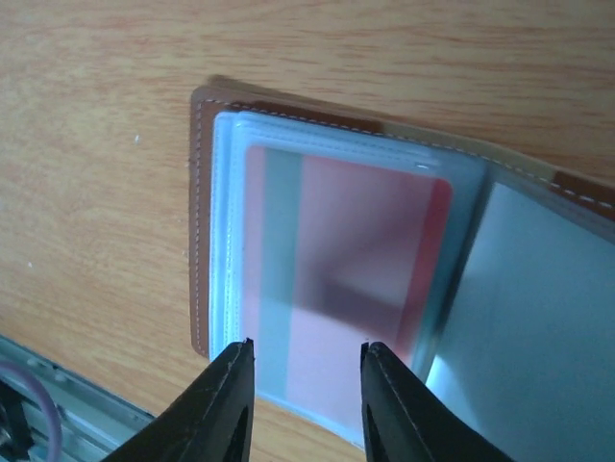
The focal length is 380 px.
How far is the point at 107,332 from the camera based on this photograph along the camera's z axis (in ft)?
0.613

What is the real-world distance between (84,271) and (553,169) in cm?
18.9

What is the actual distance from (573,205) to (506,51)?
0.035m

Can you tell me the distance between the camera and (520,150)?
3.36 inches

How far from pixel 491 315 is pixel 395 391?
0.031 metres

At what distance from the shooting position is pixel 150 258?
15.4 cm

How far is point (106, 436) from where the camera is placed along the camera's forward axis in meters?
0.225

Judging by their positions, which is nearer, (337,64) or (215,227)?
(337,64)

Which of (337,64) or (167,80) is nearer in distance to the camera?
(337,64)

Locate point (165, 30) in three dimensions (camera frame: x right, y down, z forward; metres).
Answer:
(-0.043, -0.061, 0.115)

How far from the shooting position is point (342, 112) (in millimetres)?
100

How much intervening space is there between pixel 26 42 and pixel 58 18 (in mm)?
23

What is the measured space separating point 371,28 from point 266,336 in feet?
0.303

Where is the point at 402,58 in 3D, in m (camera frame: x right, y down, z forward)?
(0.023, -0.041, 0.090)

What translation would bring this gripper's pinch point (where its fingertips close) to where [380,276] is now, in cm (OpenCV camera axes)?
(1.9, -2.1, 0.2)

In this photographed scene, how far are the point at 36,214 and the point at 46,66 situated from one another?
72 mm

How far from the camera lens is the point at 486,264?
0.083 metres

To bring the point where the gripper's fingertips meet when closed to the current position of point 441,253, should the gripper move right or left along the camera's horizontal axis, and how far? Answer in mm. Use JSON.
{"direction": "right", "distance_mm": 32}

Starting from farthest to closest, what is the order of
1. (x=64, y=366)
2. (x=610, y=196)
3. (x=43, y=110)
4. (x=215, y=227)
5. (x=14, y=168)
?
1. (x=64, y=366)
2. (x=14, y=168)
3. (x=43, y=110)
4. (x=215, y=227)
5. (x=610, y=196)

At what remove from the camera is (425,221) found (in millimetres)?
89

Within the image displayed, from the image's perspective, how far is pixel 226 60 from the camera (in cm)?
11.0

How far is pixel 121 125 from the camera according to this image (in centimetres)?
13.6

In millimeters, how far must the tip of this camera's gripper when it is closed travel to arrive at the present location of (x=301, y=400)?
39

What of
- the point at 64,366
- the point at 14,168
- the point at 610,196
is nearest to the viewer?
the point at 610,196

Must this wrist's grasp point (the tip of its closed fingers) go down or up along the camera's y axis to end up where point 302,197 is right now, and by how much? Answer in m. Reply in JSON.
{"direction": "up", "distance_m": 0.042}

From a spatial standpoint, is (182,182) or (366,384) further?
(182,182)

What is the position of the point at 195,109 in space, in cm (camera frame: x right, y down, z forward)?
(-3.5, -3.8, 12.0)
